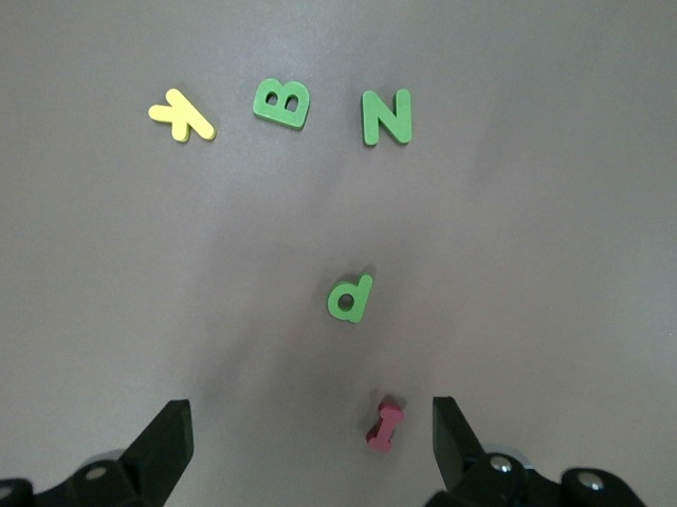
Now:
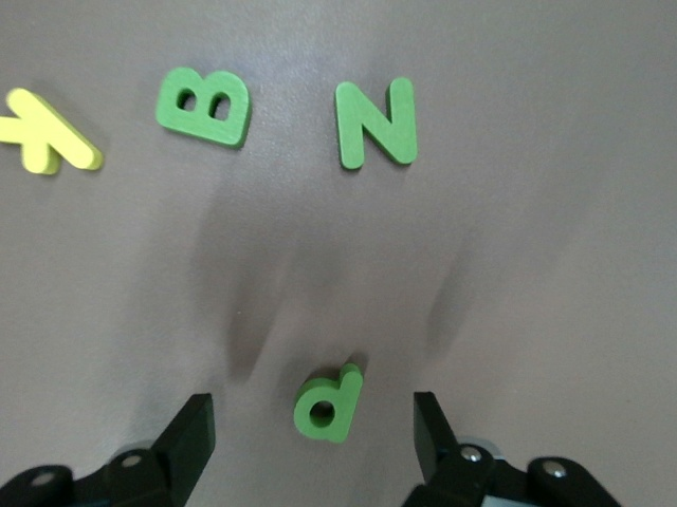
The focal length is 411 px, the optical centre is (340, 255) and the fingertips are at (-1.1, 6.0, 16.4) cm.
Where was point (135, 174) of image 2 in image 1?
[236, 143]
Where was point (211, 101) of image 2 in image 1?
[286, 100]
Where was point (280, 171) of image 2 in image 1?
[325, 145]
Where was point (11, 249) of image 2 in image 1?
[158, 188]
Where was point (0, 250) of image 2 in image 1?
[152, 189]
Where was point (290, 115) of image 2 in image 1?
[333, 110]
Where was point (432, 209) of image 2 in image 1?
[420, 173]
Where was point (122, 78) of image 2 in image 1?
[233, 82]
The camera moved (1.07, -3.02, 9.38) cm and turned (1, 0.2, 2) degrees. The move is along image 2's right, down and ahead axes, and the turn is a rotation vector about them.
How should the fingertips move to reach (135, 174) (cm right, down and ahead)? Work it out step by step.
Match in image 1: (236, 143)
Lens distortion: small
Corrected for the turn = (236, 143) rotated by (-1, -0.2, -2) degrees = (231, 154)
Disparity in x = 231 - 135 = 96 px
Pixels from centre = 231 - 340 = -109 px
Depth = (focal length * move right - pixels from centre * move ahead) / disparity = (411 * 1.07 - (-109) * 9.38) / 96 = (439.77 - (-1022.42)) / 96 = 1462.19 / 96 = 15.2 cm
Right of the camera = (x - centre x) * depth / focal length = (135 - 340) * 15.2 / 411 = -7.6 cm
Down from the camera = (y - centre y) * depth / focal length = (174 - 255) * 15.2 / 411 = -3.0 cm
Offset = (right, down, depth) - fingertips = (-7.6, -3.0, 15.2) - (-1.1, 6.0, 16.4) = (-6.5, -9.0, -1.2) cm
Would the fingertips close on that exact spot? no
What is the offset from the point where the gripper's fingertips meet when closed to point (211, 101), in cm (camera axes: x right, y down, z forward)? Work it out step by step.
Match in image 1: (286, 100)
Lens distortion: small
Corrected for the turn = (286, 100) rotated by (-1, -0.2, -2) degrees = (280, 110)
Disparity in x = 280 - 211 = 69 px
Pixels from centre = 280 - 340 = -60 px
Depth = (focal length * move right - pixels from centre * move ahead) / disparity = (411 * 1.07 - (-60) * 9.38) / 69 = (439.77 - (-562.8)) / 69 = 1002.57 / 69 = 14.5 cm
Right of the camera = (x - centre x) * depth / focal length = (211 - 340) * 14.5 / 411 = -4.6 cm
Down from the camera = (y - centre y) * depth / focal length = (101 - 255) * 14.5 / 411 = -5.4 cm
Offset = (right, down, depth) - fingertips = (-4.6, -5.4, 14.5) - (-1.1, 6.0, 16.4) = (-3.5, -11.4, -1.9) cm
Would the fingertips close on that exact spot? no
